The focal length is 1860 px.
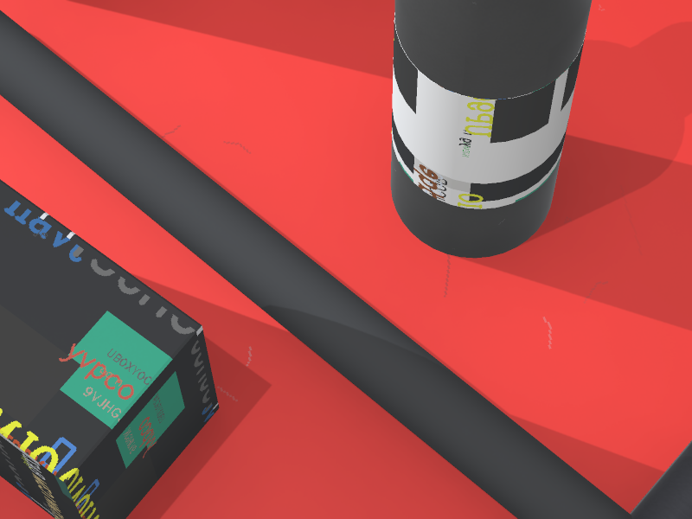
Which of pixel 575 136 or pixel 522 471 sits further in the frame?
pixel 575 136

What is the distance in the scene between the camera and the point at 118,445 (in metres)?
0.58

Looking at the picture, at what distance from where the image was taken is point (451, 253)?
67.4cm

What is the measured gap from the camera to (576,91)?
703mm

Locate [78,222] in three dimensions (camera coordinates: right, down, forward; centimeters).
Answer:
(-9.8, -1.3, 68.2)

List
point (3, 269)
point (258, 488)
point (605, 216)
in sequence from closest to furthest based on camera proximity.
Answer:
1. point (3, 269)
2. point (258, 488)
3. point (605, 216)

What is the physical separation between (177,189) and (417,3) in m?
0.14

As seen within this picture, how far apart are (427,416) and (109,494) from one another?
0.11 metres

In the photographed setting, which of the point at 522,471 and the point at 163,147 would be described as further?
the point at 163,147

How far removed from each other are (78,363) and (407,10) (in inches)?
5.84

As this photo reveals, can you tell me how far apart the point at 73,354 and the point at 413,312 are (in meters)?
0.14

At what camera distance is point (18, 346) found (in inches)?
22.82

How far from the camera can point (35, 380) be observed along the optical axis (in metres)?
0.57

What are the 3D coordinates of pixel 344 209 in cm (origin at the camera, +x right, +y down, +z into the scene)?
(0.0, -1.8, 68.3)

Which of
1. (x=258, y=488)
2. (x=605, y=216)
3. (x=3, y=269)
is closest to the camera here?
(x=3, y=269)

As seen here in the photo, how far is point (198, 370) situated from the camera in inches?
23.87

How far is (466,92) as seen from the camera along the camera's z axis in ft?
1.87

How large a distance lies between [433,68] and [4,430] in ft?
0.56

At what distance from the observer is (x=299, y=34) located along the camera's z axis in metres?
0.71

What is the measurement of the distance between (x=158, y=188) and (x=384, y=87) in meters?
0.10

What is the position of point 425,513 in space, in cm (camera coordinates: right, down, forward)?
(2.7, 8.6, 63.4)

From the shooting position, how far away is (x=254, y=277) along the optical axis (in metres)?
0.65
